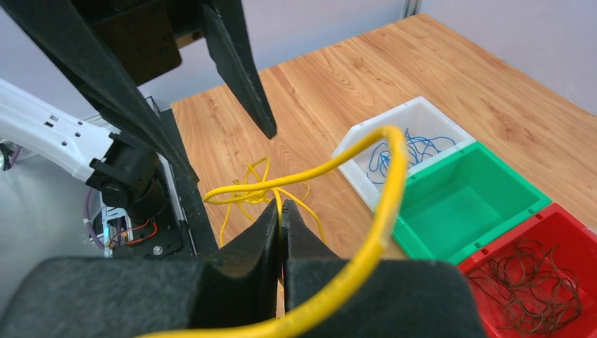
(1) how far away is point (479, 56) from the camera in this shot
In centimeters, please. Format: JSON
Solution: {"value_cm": 68.2}
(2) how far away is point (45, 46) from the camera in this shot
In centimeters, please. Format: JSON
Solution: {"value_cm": 11.7}
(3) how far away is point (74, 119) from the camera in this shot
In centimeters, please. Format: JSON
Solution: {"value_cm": 38.3}
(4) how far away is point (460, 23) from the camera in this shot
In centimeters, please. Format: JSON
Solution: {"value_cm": 73.2}
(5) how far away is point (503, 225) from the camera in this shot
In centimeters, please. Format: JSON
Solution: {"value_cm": 36.3}
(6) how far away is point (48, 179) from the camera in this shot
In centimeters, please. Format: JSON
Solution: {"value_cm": 58.1}
